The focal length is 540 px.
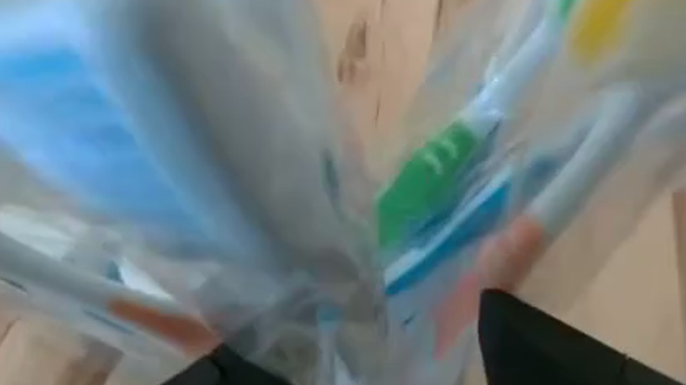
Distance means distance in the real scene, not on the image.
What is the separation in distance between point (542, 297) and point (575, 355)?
164 mm

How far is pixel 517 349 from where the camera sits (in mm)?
83

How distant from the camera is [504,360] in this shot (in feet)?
0.291

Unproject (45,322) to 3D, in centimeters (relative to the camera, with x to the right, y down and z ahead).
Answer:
(-11.6, 5.1, 20.7)

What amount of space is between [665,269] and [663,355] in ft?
0.137

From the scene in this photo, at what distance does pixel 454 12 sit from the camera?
331 mm

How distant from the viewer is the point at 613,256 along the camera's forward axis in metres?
0.238

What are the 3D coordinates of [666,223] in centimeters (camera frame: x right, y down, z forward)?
(15.3, 1.5, 25.1)

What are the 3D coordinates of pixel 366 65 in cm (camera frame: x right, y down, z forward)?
(1.3, -6.9, 29.9)

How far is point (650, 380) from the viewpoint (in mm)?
65

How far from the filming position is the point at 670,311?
0.225 m

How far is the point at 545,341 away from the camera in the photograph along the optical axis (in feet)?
0.254

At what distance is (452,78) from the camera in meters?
0.299

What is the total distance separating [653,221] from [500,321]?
0.201 m

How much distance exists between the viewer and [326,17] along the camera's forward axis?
0.321 metres

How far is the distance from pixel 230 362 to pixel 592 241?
8.40 inches

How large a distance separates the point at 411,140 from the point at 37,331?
184 mm
